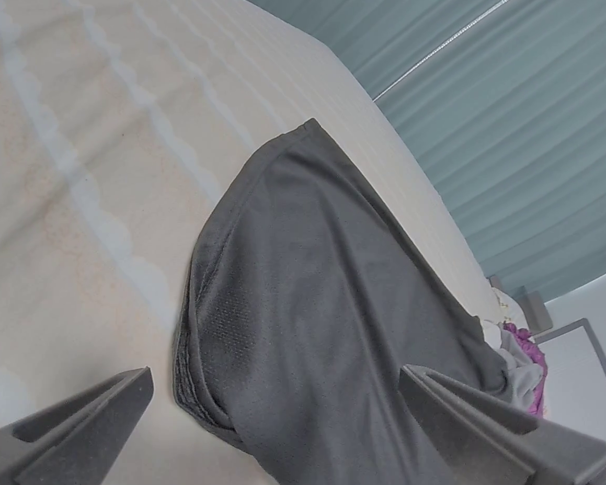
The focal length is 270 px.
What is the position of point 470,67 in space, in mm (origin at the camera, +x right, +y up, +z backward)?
(890, 899, -1153)

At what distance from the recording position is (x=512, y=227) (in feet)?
4.67

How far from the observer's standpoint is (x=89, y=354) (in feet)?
0.27

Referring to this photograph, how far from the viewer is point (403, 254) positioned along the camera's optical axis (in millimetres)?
372

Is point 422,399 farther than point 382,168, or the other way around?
point 382,168

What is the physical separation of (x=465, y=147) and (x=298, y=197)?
151.0cm

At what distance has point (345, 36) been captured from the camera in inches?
51.48

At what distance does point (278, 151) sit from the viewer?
0.25m

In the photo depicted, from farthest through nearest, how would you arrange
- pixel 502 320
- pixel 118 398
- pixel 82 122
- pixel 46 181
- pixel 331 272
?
1. pixel 502 320
2. pixel 331 272
3. pixel 82 122
4. pixel 46 181
5. pixel 118 398

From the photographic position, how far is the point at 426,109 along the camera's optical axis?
133.8cm

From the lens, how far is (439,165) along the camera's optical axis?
144.5cm

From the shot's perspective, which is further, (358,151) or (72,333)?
(358,151)

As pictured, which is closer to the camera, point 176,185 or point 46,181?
point 46,181

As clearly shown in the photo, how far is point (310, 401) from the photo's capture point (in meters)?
0.15

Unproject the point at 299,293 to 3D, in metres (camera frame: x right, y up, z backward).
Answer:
(-0.002, -0.035, -0.185)

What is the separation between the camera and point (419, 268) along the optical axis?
386 mm

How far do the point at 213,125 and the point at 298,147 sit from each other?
0.10 meters

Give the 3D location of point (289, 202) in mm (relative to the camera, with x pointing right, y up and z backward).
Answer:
(-11, 34, -228)

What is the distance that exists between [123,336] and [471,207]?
1.76 m

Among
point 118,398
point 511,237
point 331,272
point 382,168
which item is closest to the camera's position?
point 118,398

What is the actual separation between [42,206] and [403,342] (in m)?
0.30

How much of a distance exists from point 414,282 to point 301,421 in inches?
10.45

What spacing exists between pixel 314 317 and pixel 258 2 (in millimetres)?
2006
